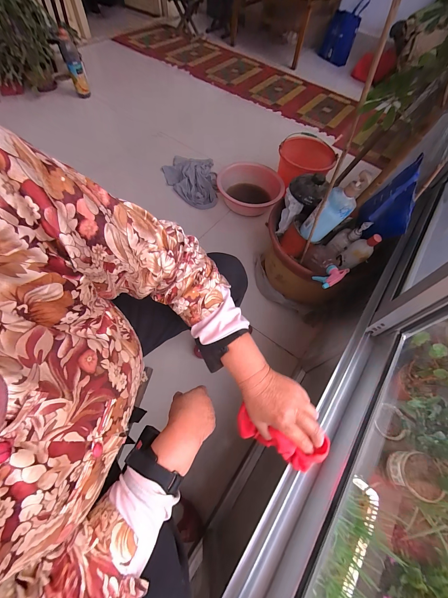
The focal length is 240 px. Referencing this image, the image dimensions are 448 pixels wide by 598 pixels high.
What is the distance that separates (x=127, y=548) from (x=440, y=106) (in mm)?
895

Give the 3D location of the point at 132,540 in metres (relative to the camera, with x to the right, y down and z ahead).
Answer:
(-0.106, 0.281, 0.275)

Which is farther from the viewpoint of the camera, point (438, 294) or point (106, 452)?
point (438, 294)

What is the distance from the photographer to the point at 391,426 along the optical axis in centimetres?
118.0

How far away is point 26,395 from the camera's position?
0.178m

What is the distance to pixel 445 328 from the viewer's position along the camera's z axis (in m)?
1.196

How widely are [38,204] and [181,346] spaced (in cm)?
82.6

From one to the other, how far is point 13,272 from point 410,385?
1509 mm

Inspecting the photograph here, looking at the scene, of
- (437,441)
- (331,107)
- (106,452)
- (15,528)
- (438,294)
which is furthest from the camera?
(331,107)

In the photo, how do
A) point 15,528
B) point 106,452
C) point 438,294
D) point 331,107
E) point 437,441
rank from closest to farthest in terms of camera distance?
1. point 15,528
2. point 106,452
3. point 438,294
4. point 437,441
5. point 331,107

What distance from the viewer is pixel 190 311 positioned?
0.385 metres

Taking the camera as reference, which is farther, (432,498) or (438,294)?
(432,498)

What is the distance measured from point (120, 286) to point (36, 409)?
0.531 ft

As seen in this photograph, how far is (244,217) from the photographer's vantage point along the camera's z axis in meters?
1.402

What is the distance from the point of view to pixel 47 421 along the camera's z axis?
0.651 feet

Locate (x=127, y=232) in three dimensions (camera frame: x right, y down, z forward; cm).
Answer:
(-11.0, -7.6, 27.7)

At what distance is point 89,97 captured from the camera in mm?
2021

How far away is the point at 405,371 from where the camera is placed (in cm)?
120.0

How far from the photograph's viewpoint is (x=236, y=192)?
1587 mm

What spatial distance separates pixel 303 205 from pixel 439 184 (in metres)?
0.417

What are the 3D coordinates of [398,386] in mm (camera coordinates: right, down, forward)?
(898, 449, 1218)

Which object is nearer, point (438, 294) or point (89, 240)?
point (89, 240)

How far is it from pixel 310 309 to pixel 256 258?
0.362m
